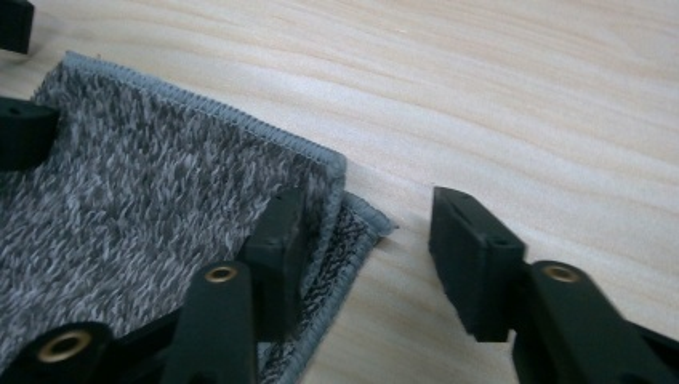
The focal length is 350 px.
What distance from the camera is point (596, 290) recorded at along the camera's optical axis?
6.3 cm

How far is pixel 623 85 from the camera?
0.419 ft

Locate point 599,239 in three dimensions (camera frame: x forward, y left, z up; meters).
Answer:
(0.109, -0.083, -0.015)

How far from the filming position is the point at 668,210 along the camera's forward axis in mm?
111

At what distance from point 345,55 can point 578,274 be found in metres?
0.113

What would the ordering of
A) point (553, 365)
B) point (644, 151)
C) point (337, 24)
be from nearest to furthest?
point (553, 365)
point (644, 151)
point (337, 24)

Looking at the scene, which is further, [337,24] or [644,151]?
[337,24]

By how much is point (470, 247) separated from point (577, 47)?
0.113 metres

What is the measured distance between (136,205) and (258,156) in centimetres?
3.8

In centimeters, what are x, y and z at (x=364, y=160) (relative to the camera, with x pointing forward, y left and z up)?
(12.5, -0.9, 1.2)

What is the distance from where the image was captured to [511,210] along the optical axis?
11.4 centimetres

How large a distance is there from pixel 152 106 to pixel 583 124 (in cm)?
14.4

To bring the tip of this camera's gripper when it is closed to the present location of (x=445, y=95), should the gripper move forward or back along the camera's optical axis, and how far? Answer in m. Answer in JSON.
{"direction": "forward", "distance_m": 0.019}

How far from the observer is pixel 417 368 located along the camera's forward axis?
3.93 inches

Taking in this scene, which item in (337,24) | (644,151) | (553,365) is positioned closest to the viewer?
(553,365)

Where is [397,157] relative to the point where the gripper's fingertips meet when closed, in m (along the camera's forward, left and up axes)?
(0.012, -0.012, 0.021)

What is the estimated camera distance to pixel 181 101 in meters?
0.103

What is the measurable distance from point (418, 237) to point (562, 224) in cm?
4.6

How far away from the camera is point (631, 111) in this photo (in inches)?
4.88

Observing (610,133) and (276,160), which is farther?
(610,133)

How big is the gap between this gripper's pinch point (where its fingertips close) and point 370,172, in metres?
0.019

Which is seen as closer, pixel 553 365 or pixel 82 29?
pixel 553 365

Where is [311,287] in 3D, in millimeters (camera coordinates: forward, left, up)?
(102, 8, -28)

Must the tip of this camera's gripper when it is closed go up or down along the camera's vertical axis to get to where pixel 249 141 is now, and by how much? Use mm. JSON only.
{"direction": "up", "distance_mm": 23}

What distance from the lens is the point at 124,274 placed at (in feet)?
0.310

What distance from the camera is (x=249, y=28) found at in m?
0.151

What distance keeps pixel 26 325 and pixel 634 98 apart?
0.680ft
